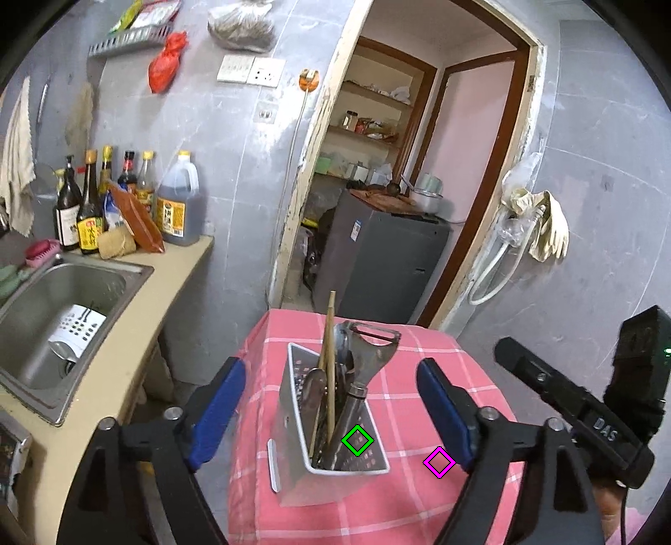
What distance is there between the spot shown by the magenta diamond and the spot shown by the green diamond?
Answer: approx. 19.9cm
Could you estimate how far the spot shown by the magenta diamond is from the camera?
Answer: approx. 30.6cm
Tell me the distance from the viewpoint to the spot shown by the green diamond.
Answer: approx. 22.0cm
